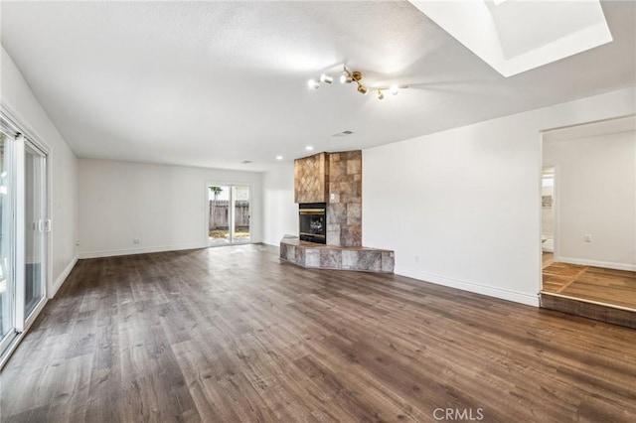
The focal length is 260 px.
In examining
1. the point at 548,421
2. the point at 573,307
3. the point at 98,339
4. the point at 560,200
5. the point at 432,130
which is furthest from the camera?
the point at 560,200

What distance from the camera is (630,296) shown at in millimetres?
3250

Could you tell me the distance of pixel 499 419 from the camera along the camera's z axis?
159 centimetres

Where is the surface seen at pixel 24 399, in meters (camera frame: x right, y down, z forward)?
(-1.92, 1.23, 1.73)

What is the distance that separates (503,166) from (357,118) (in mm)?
2135

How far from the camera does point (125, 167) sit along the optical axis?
7.07 metres

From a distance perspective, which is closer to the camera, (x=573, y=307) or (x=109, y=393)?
(x=109, y=393)

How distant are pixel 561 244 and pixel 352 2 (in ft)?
21.3

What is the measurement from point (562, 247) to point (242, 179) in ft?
28.3

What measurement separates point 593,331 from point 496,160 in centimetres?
223

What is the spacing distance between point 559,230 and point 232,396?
6766mm

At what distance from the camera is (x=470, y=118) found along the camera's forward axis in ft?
12.3

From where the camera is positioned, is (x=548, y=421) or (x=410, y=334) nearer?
(x=548, y=421)

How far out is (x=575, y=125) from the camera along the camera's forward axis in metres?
3.12

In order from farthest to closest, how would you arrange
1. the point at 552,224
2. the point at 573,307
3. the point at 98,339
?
the point at 552,224 > the point at 573,307 > the point at 98,339

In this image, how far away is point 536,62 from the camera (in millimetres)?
2301

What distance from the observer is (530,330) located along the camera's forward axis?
8.93 ft

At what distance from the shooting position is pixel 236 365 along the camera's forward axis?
6.94 feet

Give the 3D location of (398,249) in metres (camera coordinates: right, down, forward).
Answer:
(1.54, 0.73, 5.00)

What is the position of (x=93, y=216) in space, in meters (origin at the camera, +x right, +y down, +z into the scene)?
(-5.66, 0.14, 6.67)

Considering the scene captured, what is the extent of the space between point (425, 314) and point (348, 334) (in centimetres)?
109

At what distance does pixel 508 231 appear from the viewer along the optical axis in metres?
3.60

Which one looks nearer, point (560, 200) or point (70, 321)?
point (70, 321)
